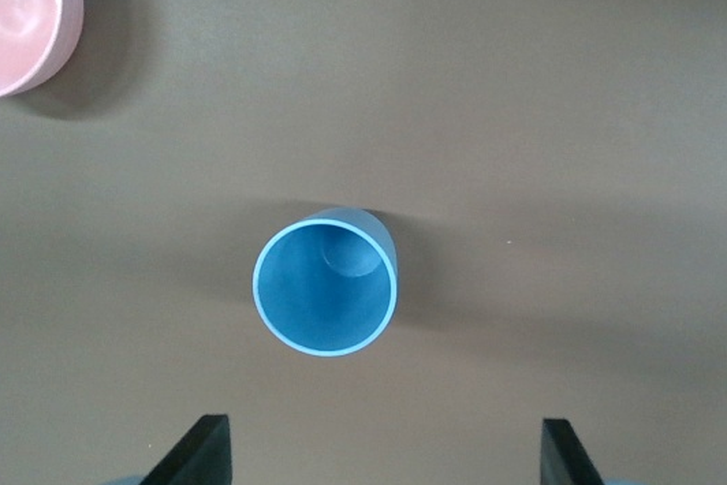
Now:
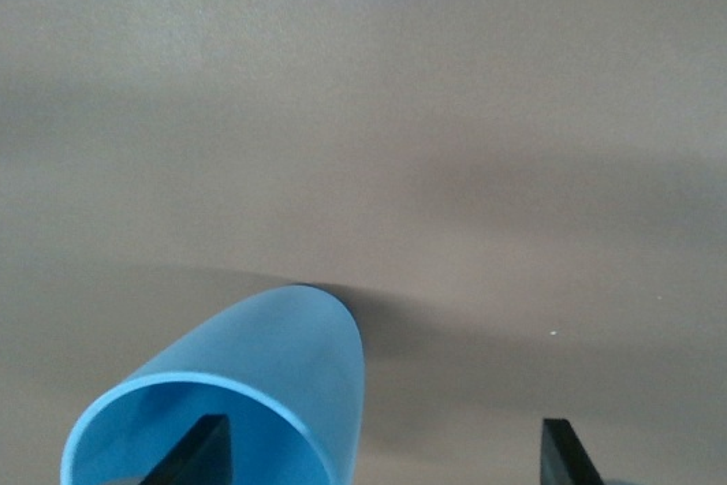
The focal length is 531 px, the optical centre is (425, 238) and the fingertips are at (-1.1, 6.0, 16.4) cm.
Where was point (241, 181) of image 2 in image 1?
[316, 142]
